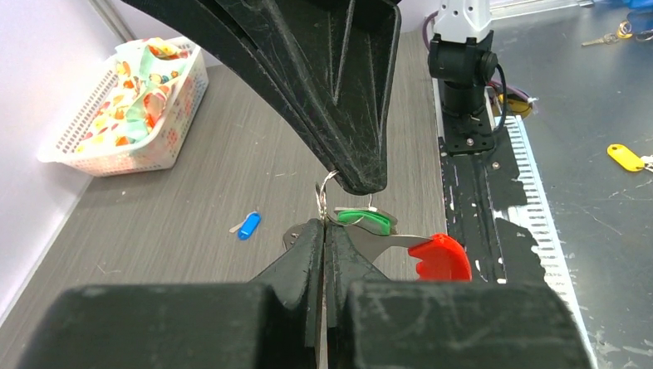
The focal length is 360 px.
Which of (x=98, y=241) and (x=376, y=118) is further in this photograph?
(x=98, y=241)

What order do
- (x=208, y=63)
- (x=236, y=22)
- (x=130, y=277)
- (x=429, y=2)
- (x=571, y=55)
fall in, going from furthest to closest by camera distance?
(x=208, y=63) → (x=429, y=2) → (x=571, y=55) → (x=130, y=277) → (x=236, y=22)

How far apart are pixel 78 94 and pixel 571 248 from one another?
3.114 feet

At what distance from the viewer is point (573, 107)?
1.783 feet

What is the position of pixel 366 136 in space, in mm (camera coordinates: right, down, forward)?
(15, -18, 137)

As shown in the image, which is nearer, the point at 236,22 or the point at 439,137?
the point at 236,22

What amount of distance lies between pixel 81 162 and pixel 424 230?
2.042 feet

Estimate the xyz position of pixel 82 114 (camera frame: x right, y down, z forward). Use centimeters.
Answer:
(-51.8, -14.8, 75.8)

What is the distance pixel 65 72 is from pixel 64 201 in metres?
0.273

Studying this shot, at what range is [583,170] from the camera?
476 millimetres

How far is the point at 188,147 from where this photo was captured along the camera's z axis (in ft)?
2.413

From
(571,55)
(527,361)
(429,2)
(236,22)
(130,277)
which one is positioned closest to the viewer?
(527,361)

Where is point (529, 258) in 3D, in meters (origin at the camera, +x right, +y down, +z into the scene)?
(0.243, 0.088, 0.425)

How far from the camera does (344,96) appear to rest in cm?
13.6

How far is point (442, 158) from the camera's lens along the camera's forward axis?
55.1cm

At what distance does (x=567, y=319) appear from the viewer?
0.108ft

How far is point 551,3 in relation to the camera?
0.708 m

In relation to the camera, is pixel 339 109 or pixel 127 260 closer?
pixel 339 109

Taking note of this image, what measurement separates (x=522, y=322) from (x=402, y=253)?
0.458 metres

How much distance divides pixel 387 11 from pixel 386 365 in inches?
5.80

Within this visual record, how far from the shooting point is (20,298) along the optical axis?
606 millimetres

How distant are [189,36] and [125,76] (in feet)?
2.732

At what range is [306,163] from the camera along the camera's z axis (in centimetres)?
62.1
